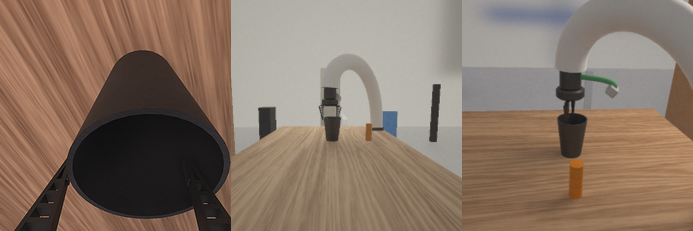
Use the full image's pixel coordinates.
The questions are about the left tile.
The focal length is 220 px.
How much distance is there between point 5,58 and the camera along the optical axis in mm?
196

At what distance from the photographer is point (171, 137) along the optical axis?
16.7cm

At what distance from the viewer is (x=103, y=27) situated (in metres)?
0.175

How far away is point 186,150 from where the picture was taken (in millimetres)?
148

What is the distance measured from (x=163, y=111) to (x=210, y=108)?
142 millimetres

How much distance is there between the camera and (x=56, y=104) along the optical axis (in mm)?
220

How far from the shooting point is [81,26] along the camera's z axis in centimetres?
17.6

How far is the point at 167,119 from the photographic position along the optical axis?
0.182m

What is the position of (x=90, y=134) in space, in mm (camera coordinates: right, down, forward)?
(-15, 12, 141)

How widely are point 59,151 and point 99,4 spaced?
0.163 metres

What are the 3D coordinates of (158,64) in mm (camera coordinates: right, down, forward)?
(29, -34, 148)

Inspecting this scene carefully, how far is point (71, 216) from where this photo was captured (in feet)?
1.098

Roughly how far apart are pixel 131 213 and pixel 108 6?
0.480ft

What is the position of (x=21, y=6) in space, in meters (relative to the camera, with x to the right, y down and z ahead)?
(-0.070, -0.082, 0.171)

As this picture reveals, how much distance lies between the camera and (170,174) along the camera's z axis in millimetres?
147
